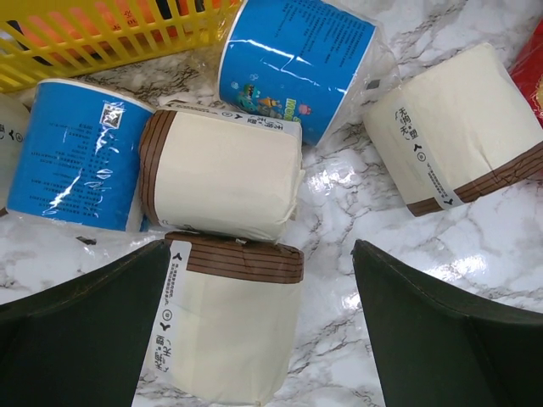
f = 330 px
**A card covers exactly one half of the image, left or right. Which half must it be if the roll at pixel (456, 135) is showing?**
left

**To set a sponge in the same half of the image as the part of the yellow basket at pixel (52, 38), should the robot put it in the left or right half?**
left

**If the gripper visits the roll and then comes home, is the homeward part of the trip rightward as seen from the wrist camera?**
no

